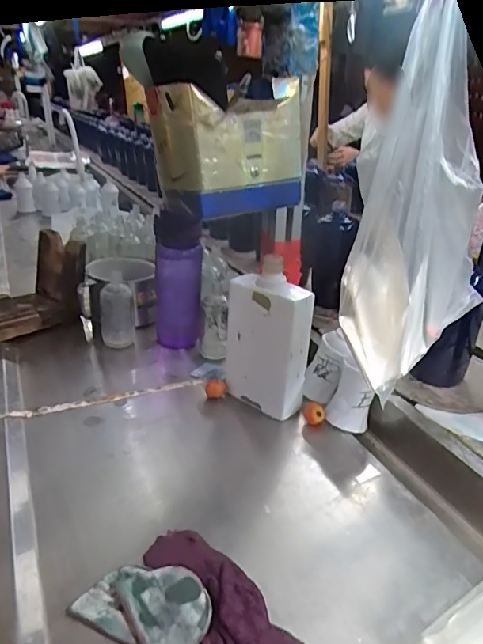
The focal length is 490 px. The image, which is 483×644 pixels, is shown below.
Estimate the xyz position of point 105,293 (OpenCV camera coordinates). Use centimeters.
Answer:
(-21.4, -4.4, 77.0)

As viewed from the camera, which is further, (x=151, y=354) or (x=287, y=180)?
(x=151, y=354)

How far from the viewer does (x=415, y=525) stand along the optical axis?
503 mm

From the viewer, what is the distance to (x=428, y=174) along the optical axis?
0.40 meters

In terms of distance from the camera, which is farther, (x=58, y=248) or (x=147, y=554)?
(x=58, y=248)

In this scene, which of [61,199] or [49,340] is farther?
[61,199]

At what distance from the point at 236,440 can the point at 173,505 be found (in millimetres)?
133

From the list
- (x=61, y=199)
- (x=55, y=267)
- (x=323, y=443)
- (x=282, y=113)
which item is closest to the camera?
(x=282, y=113)

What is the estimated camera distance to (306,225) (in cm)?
103.0

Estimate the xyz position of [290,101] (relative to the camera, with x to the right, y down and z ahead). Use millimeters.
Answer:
(55, -246, 545)

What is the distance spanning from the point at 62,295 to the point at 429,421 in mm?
665

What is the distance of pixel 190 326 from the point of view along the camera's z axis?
83.1 centimetres

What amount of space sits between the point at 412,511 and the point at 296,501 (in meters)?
0.12

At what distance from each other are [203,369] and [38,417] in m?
0.24

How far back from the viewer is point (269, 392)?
0.65 meters

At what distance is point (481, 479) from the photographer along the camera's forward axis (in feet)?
1.73

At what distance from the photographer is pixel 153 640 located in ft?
1.21

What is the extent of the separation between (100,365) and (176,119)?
16.29 inches

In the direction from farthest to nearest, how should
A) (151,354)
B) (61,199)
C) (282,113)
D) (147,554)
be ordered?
1. (61,199)
2. (151,354)
3. (282,113)
4. (147,554)

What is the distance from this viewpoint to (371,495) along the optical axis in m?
0.54

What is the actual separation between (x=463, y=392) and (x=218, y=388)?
34.0 cm

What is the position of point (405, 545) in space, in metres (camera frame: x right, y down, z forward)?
(0.160, 0.217, 0.476)

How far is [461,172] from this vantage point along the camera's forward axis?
0.43 meters
